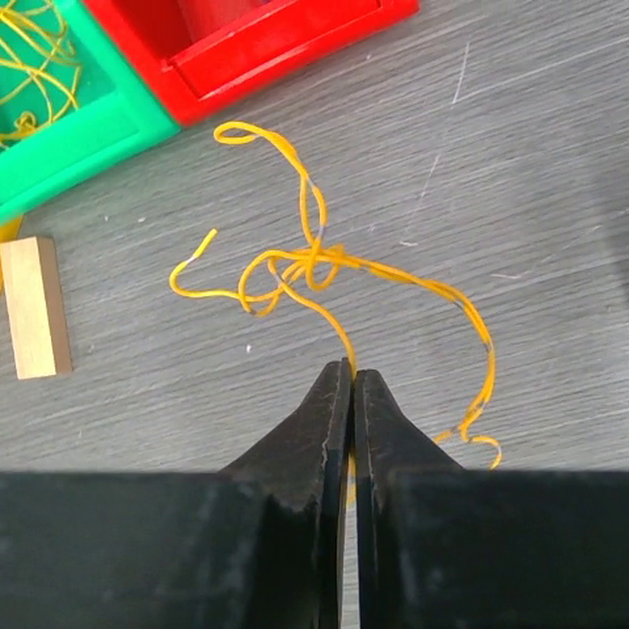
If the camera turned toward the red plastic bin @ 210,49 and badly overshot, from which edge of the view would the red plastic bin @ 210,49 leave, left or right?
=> right
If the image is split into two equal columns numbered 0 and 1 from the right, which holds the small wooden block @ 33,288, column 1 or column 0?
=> column 1
